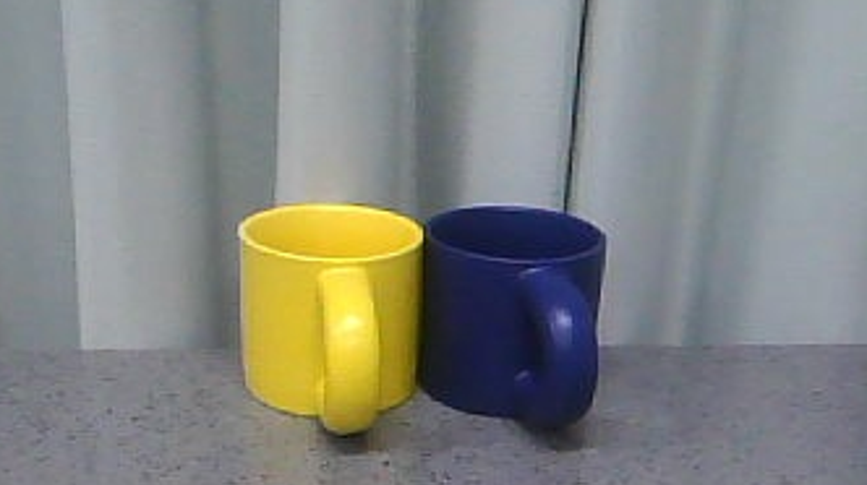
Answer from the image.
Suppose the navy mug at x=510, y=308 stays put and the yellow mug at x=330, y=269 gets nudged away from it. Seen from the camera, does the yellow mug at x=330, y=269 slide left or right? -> left
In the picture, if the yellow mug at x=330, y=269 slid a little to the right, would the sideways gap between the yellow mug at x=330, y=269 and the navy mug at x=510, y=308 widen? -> no
